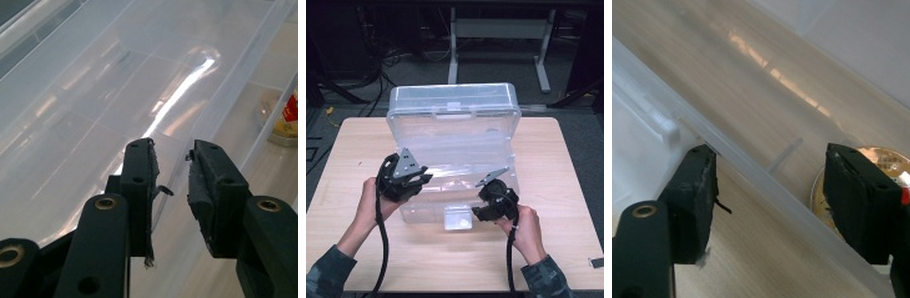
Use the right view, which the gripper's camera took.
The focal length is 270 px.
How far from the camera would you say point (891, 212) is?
Roughly 72 millimeters.
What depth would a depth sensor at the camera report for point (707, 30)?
It's 206 millimeters away.
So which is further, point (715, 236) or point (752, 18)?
That's point (752, 18).
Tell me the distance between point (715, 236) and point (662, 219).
That's roughly 106 millimeters.
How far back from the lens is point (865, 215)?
The camera is 73 millimeters from point (865, 215).
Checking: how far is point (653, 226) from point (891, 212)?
They're about 60 millimeters apart.
